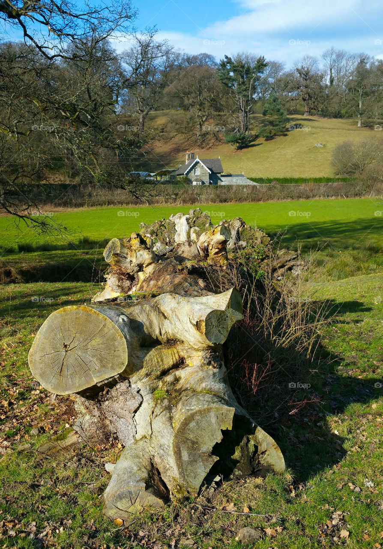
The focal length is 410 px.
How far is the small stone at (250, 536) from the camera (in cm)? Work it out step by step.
Endpoints: (237, 534), (261, 536)
Actual size: about 21.0 cm
Size in pixels = sqrt((261 - 237)^2 + (536 - 534)^2) = 24 px
Depth = focal length * actual size / size in pixels = 410 * 21.0 / 24 = 358.8 cm
